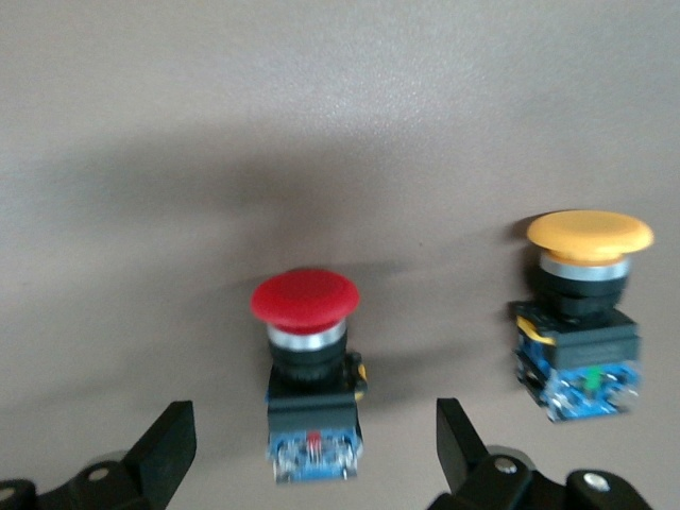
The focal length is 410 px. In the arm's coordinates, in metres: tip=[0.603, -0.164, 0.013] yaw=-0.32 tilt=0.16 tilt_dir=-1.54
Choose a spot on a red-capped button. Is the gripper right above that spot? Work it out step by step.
Red-capped button: at (306, 372)
Going straight down, the gripper lands at: (315, 406)
Offset right in the picture ≈ -0.002 m
Offset up in the picture ≈ 0.022 m
Picture right, in the arm's axes = (cos(yaw), sin(yaw)) = (cos(-0.32), sin(-0.32)) = (0.949, -0.315)
Picture up, in the arm's axes = (-sin(yaw), cos(yaw)) = (0.315, 0.949)
Move = offset right × picture right + offset up × picture up = -0.002 × (0.949, -0.315) + 0.022 × (0.315, 0.949) = (0.005, 0.022) m
Goal = tip + move = (0.603, -0.164) + (0.005, 0.022) = (0.608, -0.142) m
Distance to move = √(0.005² + 0.022²) = 0.023 m
Lined up (within 0.02 m)? 0.023 ≥ 0.02, so no
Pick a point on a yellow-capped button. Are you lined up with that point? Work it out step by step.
Yellow-capped button: at (578, 319)
Going straight down, the gripper lands at: (315, 406)
Offset right in the picture ≈ 0.097 m
Offset up in the picture ≈ 0.038 m
Picture right, in the arm's axes = (cos(yaw), sin(yaw)) = (cos(-0.32), sin(-0.32)) = (0.949, -0.315)
Picture up, in the arm's axes = (-sin(yaw), cos(yaw)) = (0.315, 0.949)
Move = offset right × picture right + offset up × picture up = 0.097 × (0.949, -0.315) + 0.038 × (0.315, 0.949) = (0.104, 0.006) m
Goal = tip + move = (0.603, -0.164) + (0.104, 0.006) = (0.707, -0.158) m
Distance to move = √(0.104² + 0.006²) = 0.104 m
Lined up (within 0.02 m)? 0.104 ≥ 0.02, so no
